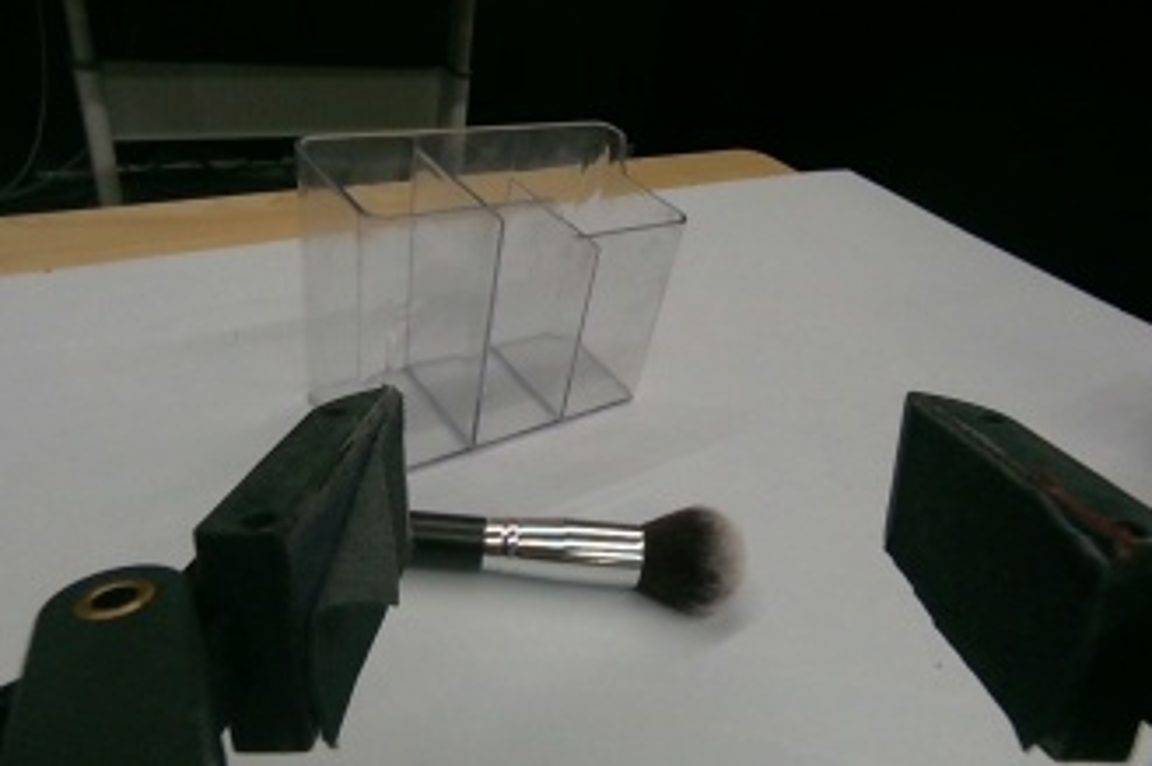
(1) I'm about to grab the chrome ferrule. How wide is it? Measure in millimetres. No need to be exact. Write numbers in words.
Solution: nineteen millimetres
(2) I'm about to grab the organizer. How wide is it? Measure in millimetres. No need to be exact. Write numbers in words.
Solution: one hundred thirty-one millimetres
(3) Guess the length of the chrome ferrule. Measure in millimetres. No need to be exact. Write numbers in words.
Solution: fifty-one millimetres
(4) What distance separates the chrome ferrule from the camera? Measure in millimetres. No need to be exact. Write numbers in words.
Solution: two hundred forty millimetres
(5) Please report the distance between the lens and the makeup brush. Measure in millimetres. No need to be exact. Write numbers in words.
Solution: two hundred forty-one millimetres
